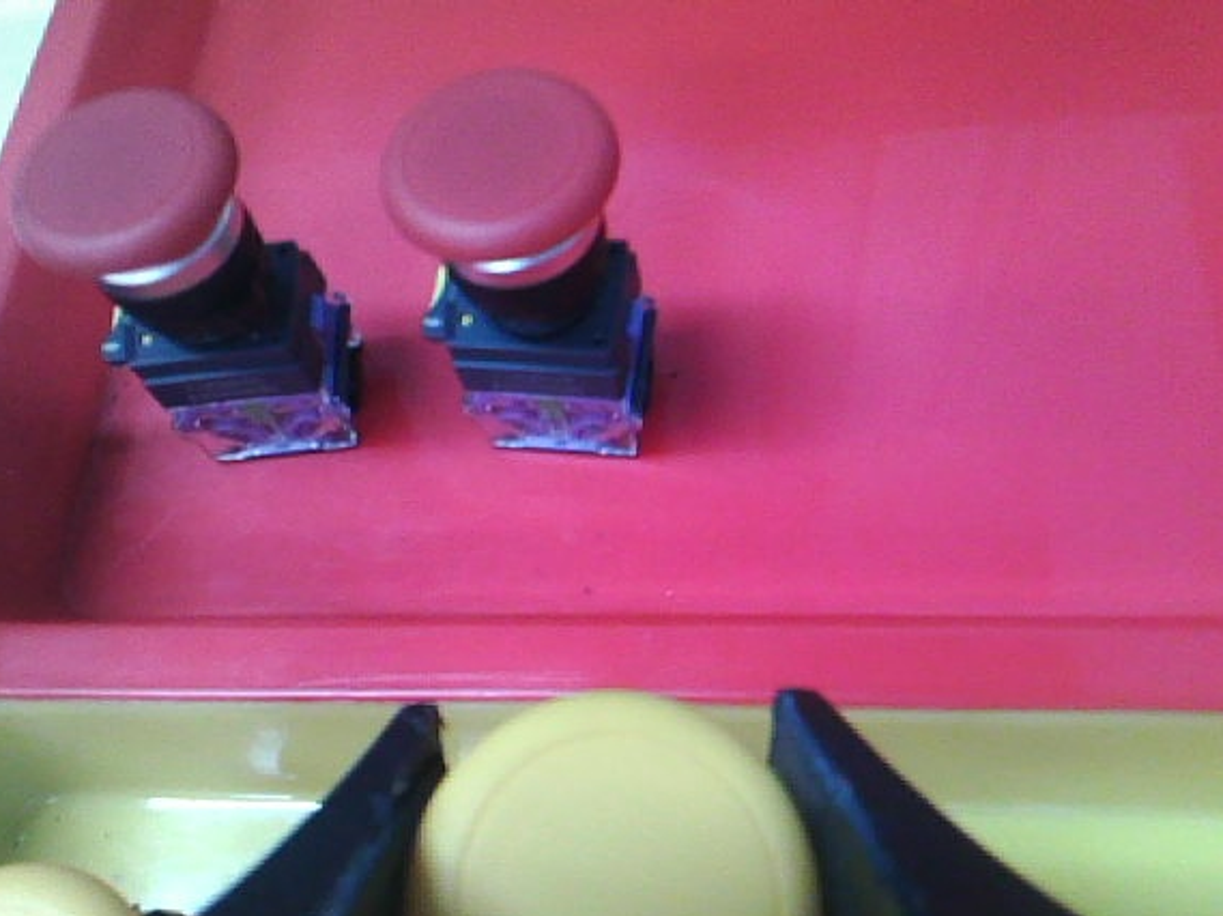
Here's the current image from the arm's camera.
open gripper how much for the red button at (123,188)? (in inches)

1.5 inches wide.

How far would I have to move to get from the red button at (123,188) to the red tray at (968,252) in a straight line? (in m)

About 0.178 meters.

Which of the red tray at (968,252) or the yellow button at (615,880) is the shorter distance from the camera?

the yellow button

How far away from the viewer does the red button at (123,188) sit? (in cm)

17.3 centimeters or so.

